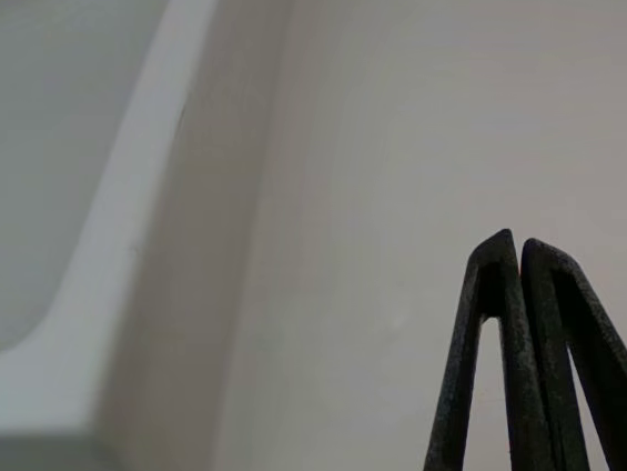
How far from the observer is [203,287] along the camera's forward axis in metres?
0.216

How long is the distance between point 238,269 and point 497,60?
0.151 m

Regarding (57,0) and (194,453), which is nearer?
(194,453)

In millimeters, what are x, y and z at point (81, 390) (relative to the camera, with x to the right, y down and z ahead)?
(-45, 31, 154)

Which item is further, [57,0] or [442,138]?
[57,0]

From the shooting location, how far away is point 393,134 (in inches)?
11.59

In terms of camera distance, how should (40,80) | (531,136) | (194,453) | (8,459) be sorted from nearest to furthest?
(8,459), (194,453), (531,136), (40,80)

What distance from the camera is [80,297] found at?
0.550ft

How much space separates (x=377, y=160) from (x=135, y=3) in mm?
173

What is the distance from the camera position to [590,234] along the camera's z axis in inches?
9.51

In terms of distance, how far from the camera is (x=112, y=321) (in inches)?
6.44

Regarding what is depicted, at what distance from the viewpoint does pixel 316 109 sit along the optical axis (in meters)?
0.313

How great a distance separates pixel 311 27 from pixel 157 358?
0.702ft

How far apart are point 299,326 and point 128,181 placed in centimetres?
8.1

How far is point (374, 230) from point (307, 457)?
3.48 inches

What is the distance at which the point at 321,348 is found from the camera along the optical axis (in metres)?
0.235

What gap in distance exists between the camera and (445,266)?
0.246m

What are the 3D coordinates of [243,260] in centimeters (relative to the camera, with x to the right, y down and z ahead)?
(-2.3, 0.9, 26.0)

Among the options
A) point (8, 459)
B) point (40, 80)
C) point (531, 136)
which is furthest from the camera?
point (40, 80)

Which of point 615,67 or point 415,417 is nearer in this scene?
point 415,417

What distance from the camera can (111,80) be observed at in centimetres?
36.3

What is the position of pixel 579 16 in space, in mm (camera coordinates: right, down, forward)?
(124, -103, 323)

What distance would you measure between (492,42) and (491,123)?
0.054 meters
